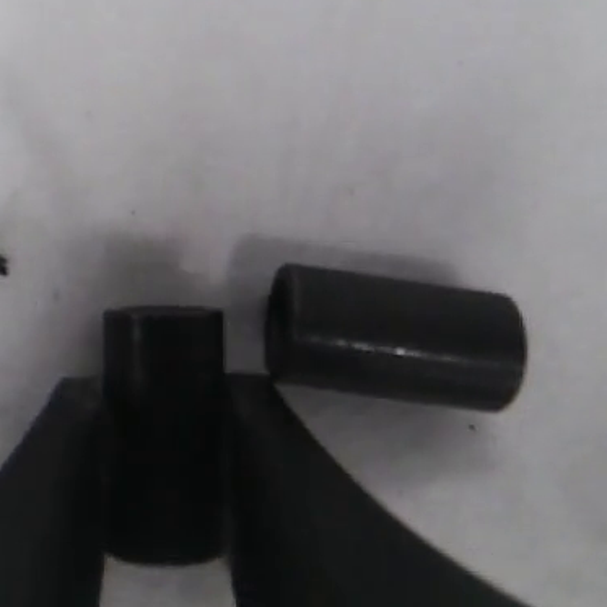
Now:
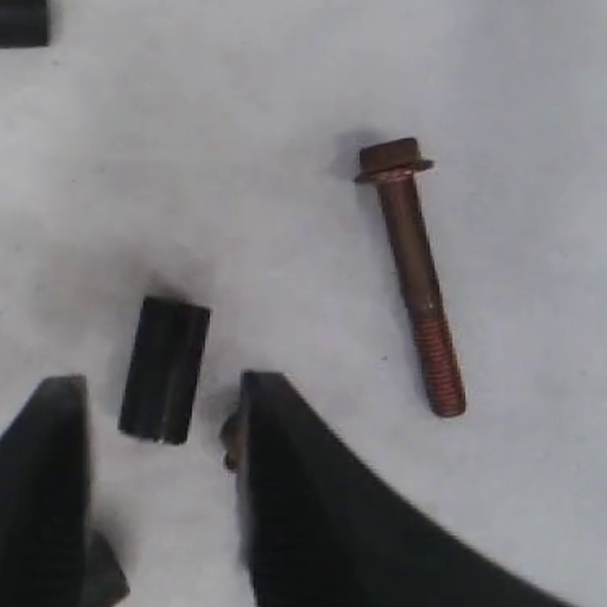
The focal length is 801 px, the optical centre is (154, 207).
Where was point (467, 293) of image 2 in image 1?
out of view
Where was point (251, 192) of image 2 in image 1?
out of view
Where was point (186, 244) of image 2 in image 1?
out of view
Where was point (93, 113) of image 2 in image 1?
hidden
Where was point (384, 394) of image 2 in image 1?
out of view
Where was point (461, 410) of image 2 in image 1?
out of view
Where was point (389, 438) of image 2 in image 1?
out of view
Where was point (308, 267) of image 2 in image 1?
out of view
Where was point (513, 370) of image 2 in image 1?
out of view
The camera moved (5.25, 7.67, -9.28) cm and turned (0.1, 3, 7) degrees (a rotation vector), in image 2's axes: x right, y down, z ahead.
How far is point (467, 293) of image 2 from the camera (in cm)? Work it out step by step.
Match in image 1: out of view, so can't triangulate
Depth ≈ 23.1 cm
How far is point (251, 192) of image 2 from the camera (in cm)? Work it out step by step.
Match in image 1: out of view, so can't triangulate
Depth ≈ 22.5 cm
